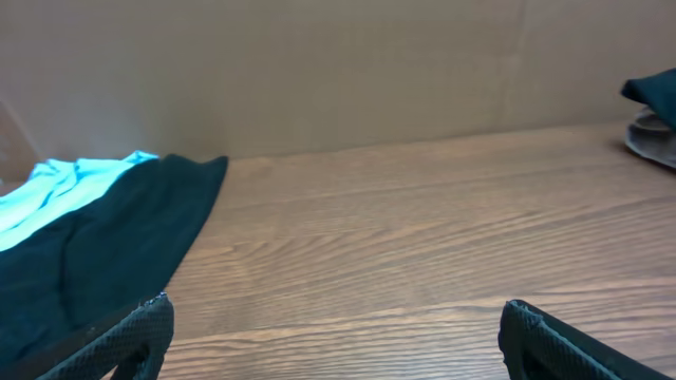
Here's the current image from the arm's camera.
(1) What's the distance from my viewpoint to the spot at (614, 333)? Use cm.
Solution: 27.0
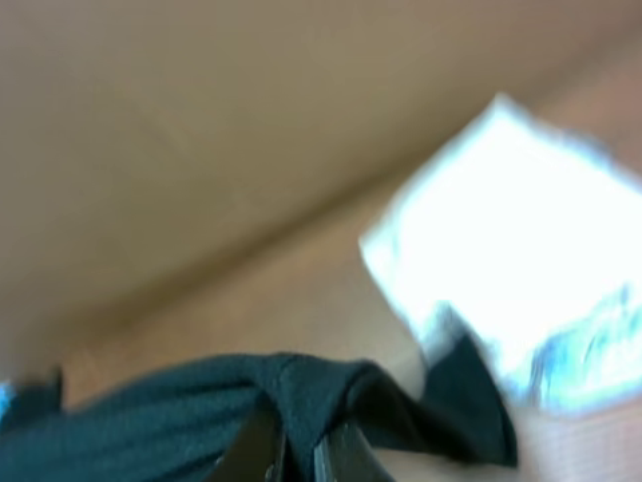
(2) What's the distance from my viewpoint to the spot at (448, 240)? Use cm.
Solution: 52.8
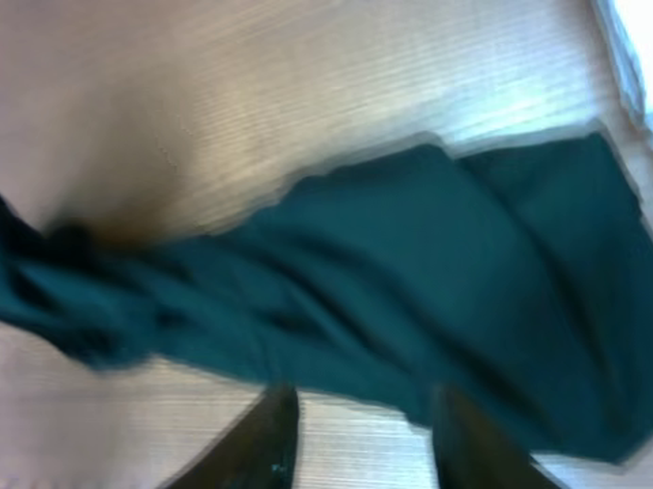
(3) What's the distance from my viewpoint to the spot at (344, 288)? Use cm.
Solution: 30.4
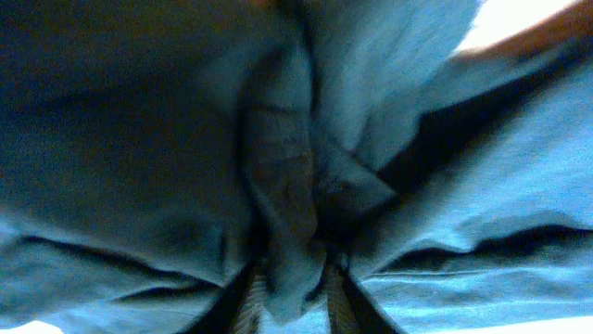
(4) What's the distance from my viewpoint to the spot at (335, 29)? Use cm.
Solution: 9.7
